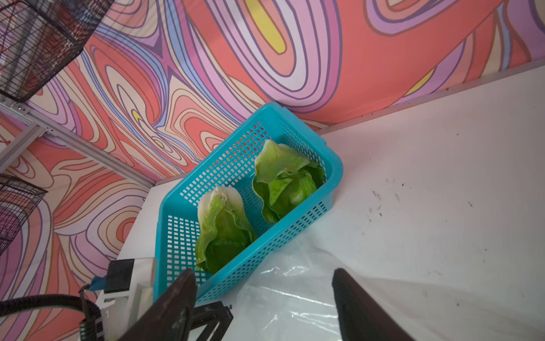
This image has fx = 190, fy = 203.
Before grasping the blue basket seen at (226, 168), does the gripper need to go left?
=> yes
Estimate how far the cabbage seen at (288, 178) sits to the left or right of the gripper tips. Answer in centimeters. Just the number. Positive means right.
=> 3.5
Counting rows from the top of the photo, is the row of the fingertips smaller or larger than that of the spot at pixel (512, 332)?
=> smaller
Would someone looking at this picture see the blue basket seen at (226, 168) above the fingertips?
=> yes
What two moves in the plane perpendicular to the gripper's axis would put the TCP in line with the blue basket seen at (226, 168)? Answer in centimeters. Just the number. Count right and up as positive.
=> [-9.4, -11.7]
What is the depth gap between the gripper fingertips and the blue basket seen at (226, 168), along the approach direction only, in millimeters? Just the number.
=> 354
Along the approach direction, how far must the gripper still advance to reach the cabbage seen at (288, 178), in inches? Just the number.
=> 7.2
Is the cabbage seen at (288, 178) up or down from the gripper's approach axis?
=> down
